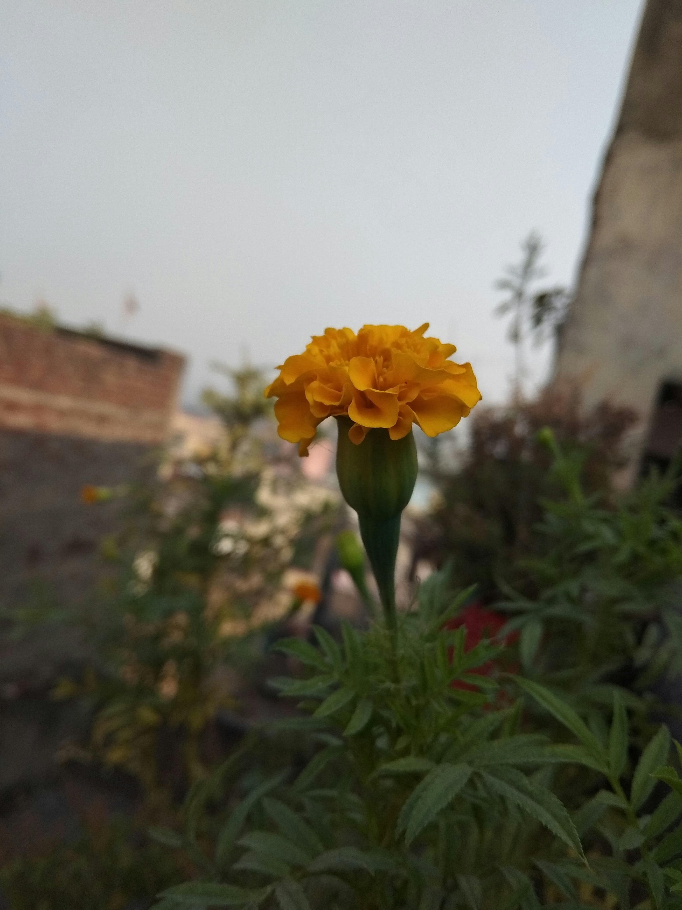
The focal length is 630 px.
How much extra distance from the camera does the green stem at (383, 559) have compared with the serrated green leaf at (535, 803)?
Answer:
2.9 cm
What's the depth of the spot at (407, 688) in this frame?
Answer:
17.7 cm
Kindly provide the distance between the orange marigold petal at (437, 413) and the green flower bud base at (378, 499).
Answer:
2.6 cm
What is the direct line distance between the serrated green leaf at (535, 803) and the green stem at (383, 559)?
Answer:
6.6 cm
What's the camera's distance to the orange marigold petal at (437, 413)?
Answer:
15.9 cm
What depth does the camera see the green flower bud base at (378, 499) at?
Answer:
16.2 cm
